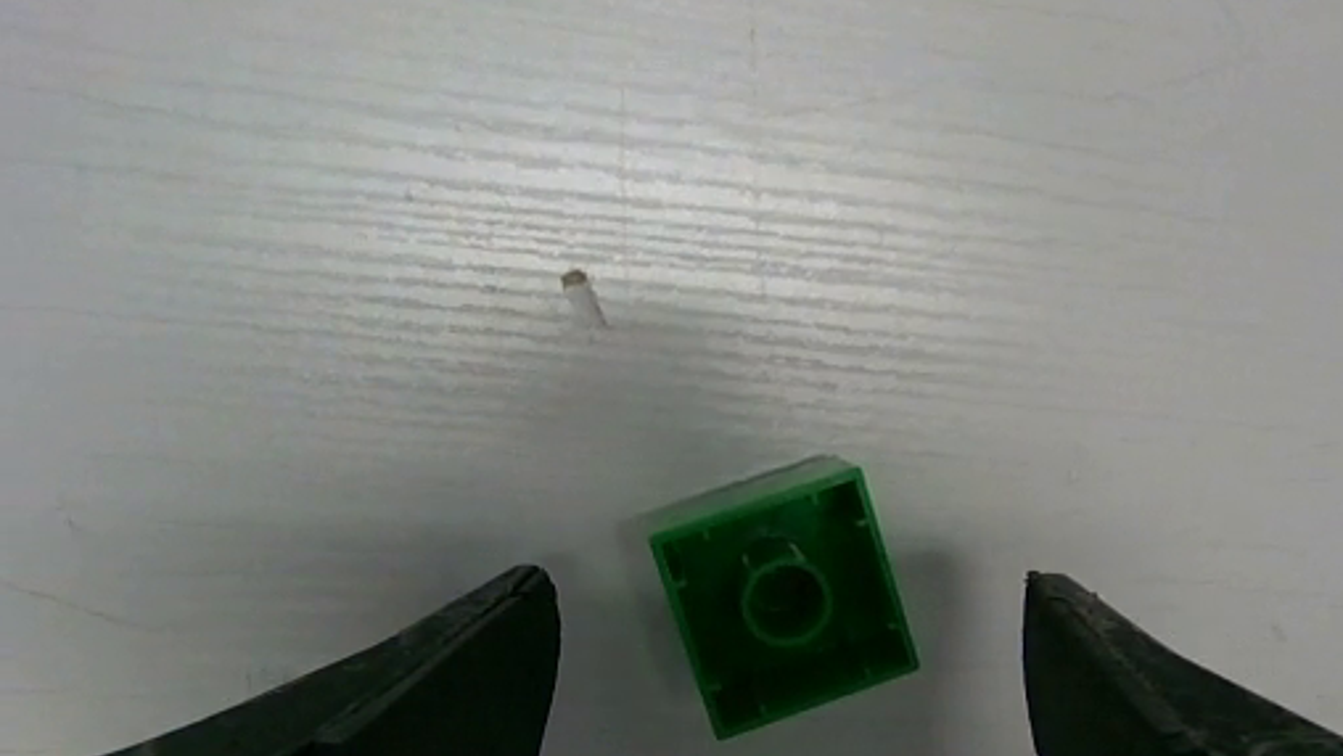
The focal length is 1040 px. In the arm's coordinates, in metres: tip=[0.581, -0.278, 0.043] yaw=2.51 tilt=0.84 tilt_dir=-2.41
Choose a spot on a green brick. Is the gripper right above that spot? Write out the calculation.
Green brick: at (775, 567)
Going straight down, the gripper lands at: (785, 593)
Error right in the picture ≈ -0.002 m
Error up in the picture ≈ 0.005 m
Picture right, in the arm's axes = (cos(yaw), sin(yaw)) = (cos(2.51), sin(2.51)) = (-0.807, 0.590)
Picture up, in the arm's axes = (-sin(yaw), cos(yaw)) = (-0.590, -0.807)
Move = error right × picture right + error up × picture up = -0.002 × (-0.807, 0.590) + 0.005 × (-0.590, -0.807) = (-0.001, -0.005) m
New position = tip + move = (0.581, -0.278) + (-0.001, -0.005) = (0.580, -0.283) m
Distance to move = √((-0.001)² + (-0.005)²) = 0.005 m
Lined up (within 0.02 m)? 0.005 < 0.02, so yes
